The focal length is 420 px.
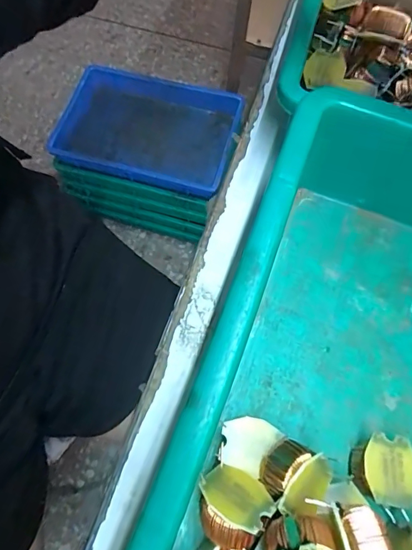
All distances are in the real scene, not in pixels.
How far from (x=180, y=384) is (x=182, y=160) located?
0.74m

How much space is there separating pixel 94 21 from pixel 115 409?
140.4 cm

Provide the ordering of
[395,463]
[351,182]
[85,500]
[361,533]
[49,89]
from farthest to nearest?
[49,89], [85,500], [351,182], [395,463], [361,533]

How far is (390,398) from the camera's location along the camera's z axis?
0.786ft

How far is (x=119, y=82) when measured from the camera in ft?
3.03

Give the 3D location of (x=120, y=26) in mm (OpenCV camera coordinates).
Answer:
(-289, -840, 1353)

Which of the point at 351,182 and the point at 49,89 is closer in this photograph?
the point at 351,182

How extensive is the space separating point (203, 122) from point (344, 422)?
2.667 feet

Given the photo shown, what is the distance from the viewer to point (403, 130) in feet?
0.72

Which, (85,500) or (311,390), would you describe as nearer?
(311,390)

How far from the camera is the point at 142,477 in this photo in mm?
223

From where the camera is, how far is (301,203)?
0.28 metres

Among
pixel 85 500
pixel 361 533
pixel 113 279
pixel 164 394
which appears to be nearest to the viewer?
pixel 361 533

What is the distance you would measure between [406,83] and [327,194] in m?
0.09

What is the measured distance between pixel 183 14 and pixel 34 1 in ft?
4.53

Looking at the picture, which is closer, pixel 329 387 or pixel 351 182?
pixel 329 387

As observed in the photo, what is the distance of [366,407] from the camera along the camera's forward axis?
23.8cm

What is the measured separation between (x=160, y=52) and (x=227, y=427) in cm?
137.5

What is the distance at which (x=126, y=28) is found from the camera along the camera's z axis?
135.3 cm

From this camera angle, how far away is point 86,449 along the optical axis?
0.89 metres

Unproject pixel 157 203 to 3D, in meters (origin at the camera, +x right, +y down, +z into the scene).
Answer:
(-0.109, -0.159, 0.916)

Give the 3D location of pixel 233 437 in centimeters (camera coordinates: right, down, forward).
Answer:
(1.3, 7.7, 20.9)

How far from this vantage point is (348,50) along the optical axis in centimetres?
27.2
